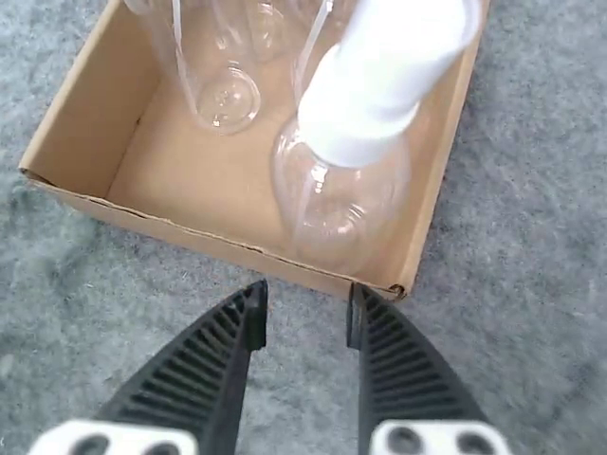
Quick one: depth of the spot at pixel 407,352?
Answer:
~10.2 cm
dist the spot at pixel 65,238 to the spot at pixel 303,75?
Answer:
~15.3 cm
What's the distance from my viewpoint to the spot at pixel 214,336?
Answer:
~10.6 cm
